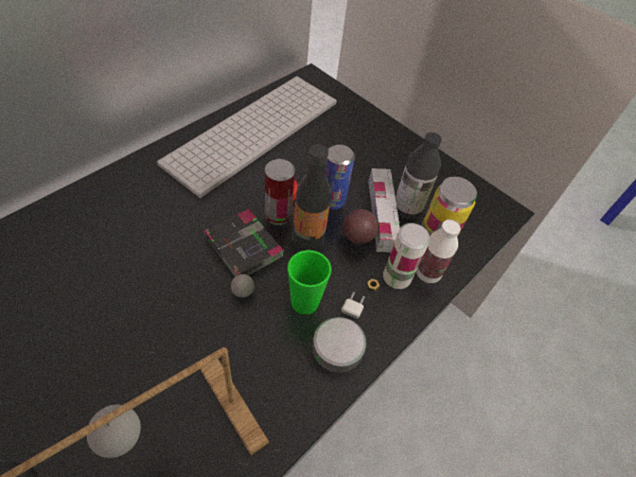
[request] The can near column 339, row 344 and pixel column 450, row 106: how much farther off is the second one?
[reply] Pixel column 450, row 106 is 425 mm farther back.
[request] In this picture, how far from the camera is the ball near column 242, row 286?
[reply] It's roughly 817 mm from the lens.
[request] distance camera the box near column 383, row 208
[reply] Somewhere near 944 mm.
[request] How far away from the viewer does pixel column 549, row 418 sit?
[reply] I'd say 1417 mm.
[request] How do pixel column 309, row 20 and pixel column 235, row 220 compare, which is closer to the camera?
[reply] Pixel column 235, row 220 is closer.
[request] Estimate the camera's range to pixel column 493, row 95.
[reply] 1094 mm, roughly.
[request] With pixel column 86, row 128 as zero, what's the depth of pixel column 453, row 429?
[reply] By about 433 mm.
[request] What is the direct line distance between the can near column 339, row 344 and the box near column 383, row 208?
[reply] Roughly 302 mm in a straight line.
